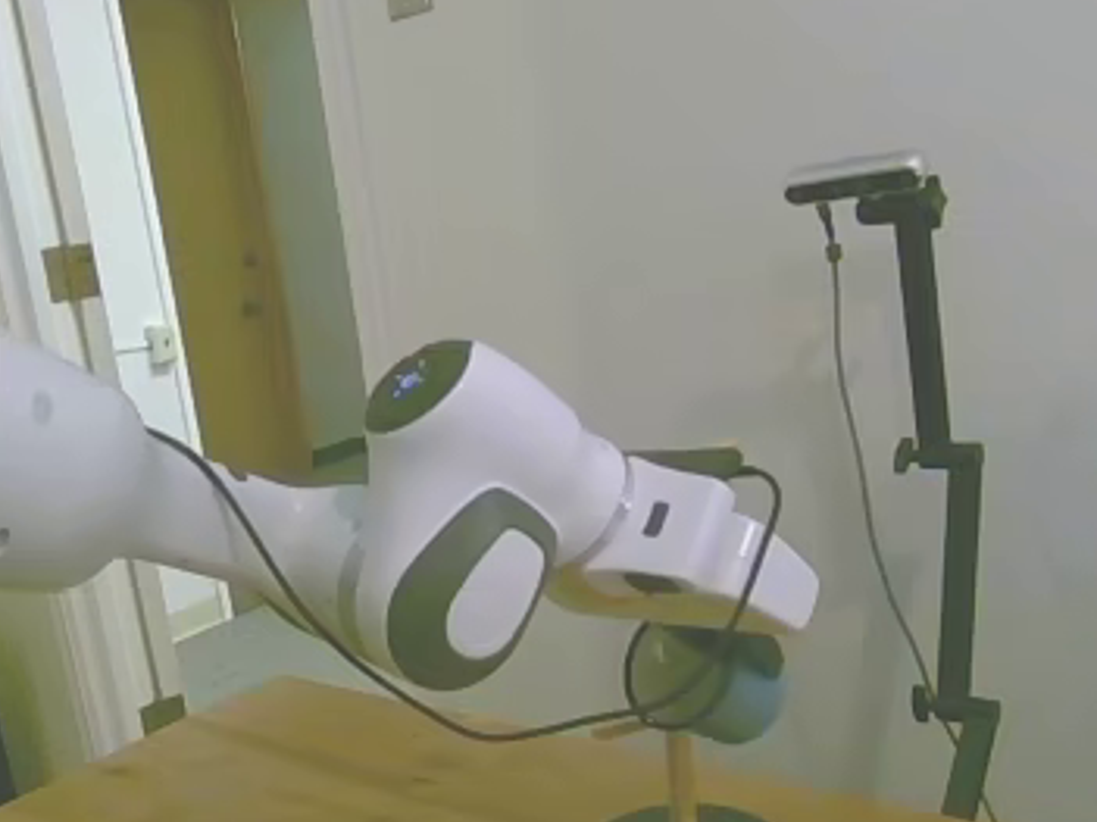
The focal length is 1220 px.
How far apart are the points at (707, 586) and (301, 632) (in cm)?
23.2
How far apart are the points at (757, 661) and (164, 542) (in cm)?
39.1
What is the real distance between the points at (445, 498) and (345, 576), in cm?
7.3
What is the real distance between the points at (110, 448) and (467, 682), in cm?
22.7
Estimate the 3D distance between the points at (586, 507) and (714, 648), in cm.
19.7
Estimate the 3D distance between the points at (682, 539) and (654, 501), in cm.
3.1
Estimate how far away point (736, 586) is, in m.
0.661
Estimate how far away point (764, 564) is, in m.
0.669
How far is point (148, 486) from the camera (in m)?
0.526
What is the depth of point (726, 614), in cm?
70.9
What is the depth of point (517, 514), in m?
0.616
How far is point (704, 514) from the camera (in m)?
0.657
